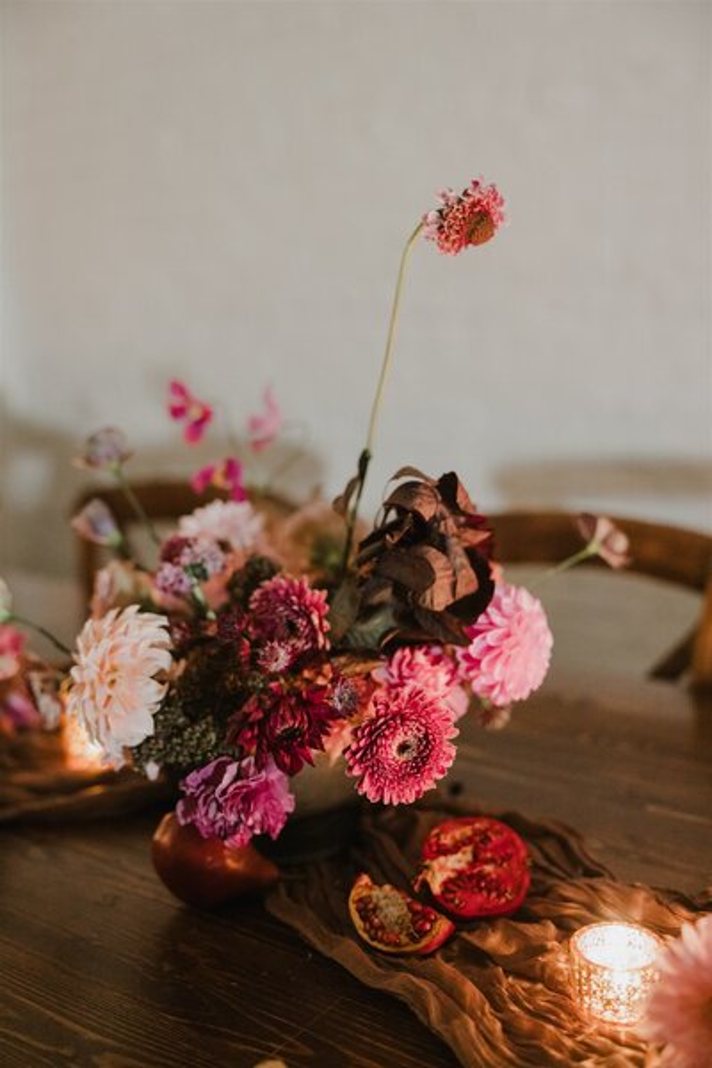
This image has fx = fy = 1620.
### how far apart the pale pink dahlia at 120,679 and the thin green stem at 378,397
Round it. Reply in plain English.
approx 0.27 metres

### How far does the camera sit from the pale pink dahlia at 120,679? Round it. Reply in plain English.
1.07 metres.

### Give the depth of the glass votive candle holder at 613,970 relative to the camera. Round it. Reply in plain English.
About 1.04 metres from the camera.

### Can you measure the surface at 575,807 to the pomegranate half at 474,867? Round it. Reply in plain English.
Close to 0.17 metres.

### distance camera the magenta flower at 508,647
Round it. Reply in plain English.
The magenta flower at 508,647 sits about 1.12 metres away.

